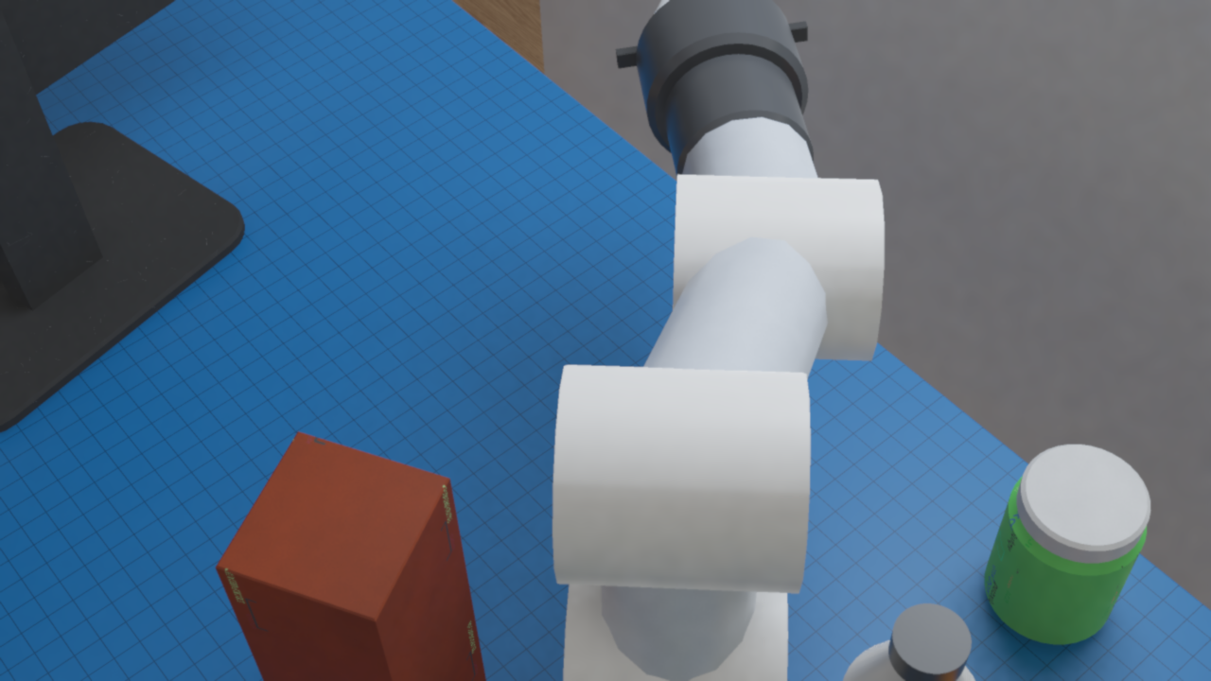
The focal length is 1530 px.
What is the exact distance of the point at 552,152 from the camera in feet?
3.363

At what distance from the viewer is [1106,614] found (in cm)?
77.5

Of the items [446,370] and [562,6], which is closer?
[446,370]

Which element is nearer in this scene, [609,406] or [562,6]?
[609,406]

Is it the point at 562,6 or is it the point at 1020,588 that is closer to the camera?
the point at 1020,588

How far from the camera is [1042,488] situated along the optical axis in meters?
0.738

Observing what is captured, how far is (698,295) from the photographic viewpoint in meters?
0.617

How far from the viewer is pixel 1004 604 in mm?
784

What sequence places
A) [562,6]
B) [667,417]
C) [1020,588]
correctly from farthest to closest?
1. [562,6]
2. [1020,588]
3. [667,417]

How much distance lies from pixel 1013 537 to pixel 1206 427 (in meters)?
0.575

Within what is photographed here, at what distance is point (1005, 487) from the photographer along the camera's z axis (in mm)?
851

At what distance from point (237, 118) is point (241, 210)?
3.48 inches

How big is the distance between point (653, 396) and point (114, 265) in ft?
1.745

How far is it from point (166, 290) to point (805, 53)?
0.688 meters

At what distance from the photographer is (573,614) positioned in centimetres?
61.0

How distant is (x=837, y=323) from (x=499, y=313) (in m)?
0.331

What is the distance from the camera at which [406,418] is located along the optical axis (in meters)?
0.890

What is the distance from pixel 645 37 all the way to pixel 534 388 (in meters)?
0.227

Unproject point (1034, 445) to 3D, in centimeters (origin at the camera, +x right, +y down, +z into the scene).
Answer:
(40.4, 9.9, 144.6)

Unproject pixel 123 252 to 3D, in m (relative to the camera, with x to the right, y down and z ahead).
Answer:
(-0.302, -0.056, 0.963)

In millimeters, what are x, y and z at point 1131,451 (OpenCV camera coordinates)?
(458, 97, 1338)

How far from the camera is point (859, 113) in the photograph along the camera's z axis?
1.388m

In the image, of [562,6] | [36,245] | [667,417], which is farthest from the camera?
[562,6]
